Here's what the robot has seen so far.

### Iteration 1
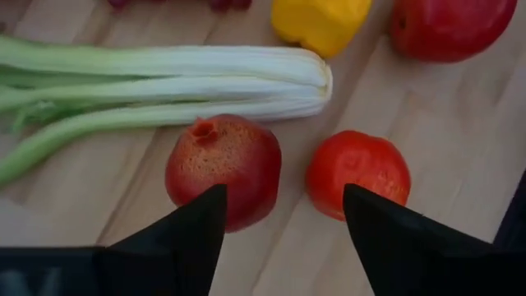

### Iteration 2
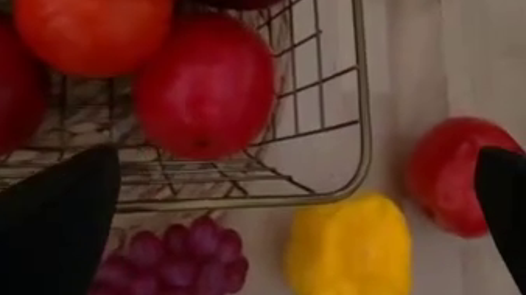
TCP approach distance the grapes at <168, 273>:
117mm
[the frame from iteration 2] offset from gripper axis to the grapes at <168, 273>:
59mm to the left, 128mm down
